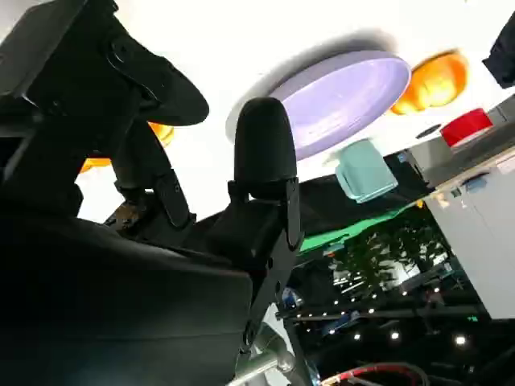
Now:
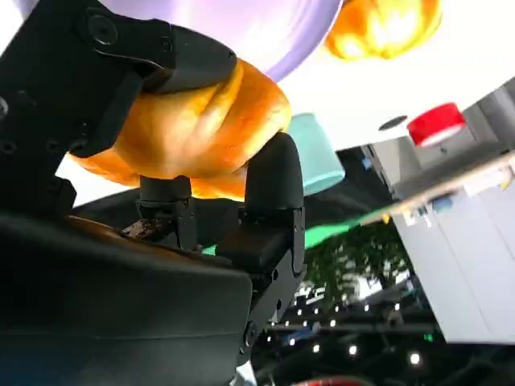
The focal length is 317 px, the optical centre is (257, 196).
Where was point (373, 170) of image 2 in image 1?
[408, 164]
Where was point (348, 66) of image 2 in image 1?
hidden
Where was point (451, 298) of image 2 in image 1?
[492, 277]
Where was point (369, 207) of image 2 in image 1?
[407, 198]
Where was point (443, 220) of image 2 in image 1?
[477, 199]
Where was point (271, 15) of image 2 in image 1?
[354, 97]
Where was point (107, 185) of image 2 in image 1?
[214, 208]
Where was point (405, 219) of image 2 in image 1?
[439, 203]
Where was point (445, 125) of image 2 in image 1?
[475, 128]
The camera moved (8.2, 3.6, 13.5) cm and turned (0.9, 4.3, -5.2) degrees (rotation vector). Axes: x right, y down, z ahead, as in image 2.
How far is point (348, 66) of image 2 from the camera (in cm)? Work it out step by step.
In image 1: hidden, so can't triangulate
Estimated depth ≈ 34.0 cm
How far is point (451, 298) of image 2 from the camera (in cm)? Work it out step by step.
In image 1: (492, 277)
Lens distortion: small
With the camera's turn undone = (492, 277) rotated by (-0.9, -4.3, 5.2) degrees = (450, 297)
Parallax in x = 450 - 451 = -1 px, too small to triangulate
Estimated depth ≈ 207.3 cm
